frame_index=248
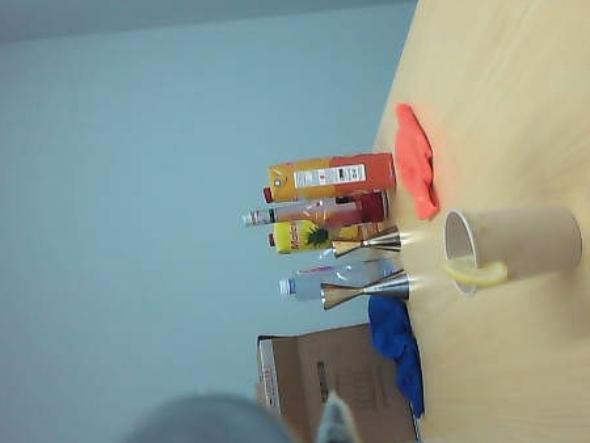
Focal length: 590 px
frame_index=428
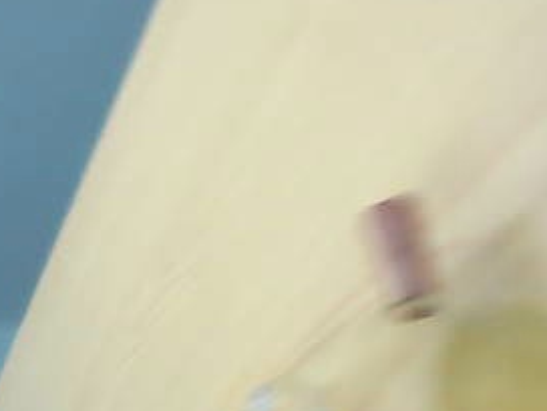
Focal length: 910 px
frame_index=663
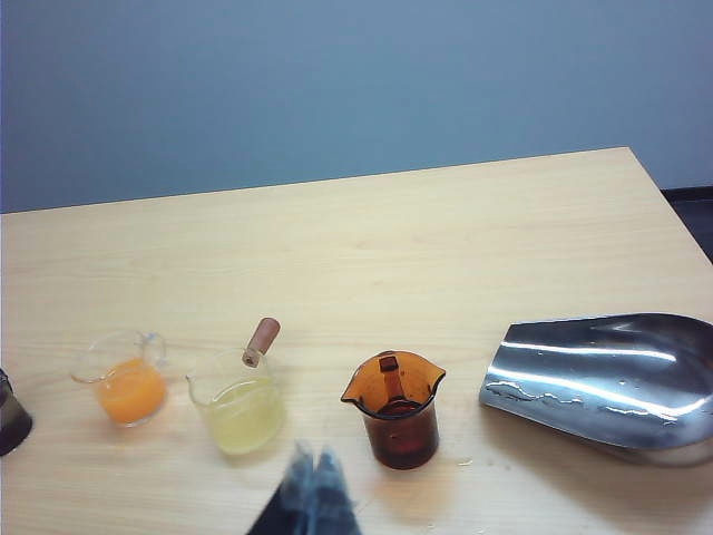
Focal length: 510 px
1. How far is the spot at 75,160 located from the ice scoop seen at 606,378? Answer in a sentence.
Going straight from the spot at 75,160 to the ice scoop seen at 606,378 covers 6.7 feet.
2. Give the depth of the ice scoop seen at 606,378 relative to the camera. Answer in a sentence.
The distance from the camera to the ice scoop seen at 606,378 is 1.2 feet.
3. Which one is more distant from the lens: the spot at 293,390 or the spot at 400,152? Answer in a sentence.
From the camera's viewpoint, the farther of the spot at 293,390 and the spot at 400,152 is the spot at 400,152.
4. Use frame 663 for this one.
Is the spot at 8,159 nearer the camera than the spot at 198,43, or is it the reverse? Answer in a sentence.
Of the spot at 8,159 and the spot at 198,43, the camera is closer to the spot at 198,43.
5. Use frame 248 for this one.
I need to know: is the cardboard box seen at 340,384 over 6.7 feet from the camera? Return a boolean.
False
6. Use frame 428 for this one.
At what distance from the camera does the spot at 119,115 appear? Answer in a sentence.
Seen from the camera, the spot at 119,115 lies at a depth of 2.5 feet.
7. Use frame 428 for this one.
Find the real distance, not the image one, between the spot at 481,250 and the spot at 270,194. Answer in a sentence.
Between the spot at 481,250 and the spot at 270,194, the distance is 0.6 feet.
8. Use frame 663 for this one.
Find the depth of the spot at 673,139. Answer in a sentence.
The distance from the camera to the spot at 673,139 is 5.8 feet.
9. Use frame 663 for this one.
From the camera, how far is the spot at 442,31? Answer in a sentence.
The distance between the lens and the spot at 442,31 is 5.1 feet.
